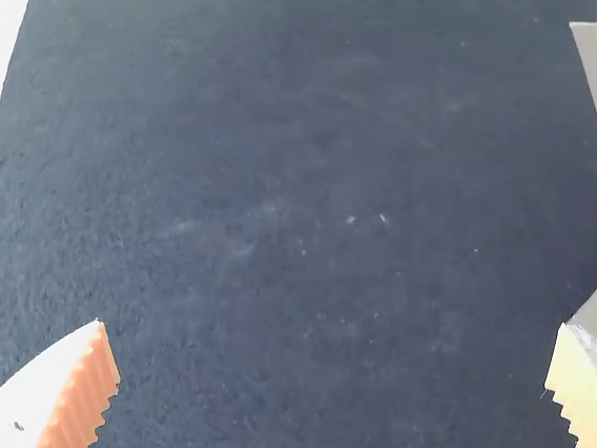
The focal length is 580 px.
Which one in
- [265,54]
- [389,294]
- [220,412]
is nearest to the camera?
[220,412]

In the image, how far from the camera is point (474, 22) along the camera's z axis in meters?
0.444

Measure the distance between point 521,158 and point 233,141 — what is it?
20.1 cm

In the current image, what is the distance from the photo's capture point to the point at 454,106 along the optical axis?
1.313 feet

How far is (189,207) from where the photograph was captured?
1.244ft

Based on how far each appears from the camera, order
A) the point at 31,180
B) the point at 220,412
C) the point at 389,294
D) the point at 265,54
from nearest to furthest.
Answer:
the point at 220,412, the point at 389,294, the point at 31,180, the point at 265,54

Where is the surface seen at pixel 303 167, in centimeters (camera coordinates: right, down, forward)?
(0.3, -3.7, 38.6)

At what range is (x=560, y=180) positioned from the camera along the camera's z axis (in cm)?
36.3

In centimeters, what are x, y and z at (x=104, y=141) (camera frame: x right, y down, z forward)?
(-15.0, -6.4, 41.7)

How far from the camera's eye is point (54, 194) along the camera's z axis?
0.399 metres

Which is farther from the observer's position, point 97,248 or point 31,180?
point 31,180

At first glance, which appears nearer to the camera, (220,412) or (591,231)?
(220,412)

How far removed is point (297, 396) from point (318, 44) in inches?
10.73

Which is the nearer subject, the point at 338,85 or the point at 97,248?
the point at 97,248

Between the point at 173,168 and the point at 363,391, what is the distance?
0.200 meters

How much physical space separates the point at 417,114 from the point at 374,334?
0.165 meters

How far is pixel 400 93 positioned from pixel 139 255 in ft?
0.712

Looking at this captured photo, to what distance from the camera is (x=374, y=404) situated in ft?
1.002

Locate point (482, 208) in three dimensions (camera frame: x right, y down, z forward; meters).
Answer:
(0.118, -0.010, 0.358)

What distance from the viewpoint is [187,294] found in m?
0.349

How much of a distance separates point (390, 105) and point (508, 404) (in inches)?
8.75

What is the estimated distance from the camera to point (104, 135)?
0.421m

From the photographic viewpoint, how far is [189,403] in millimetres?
316
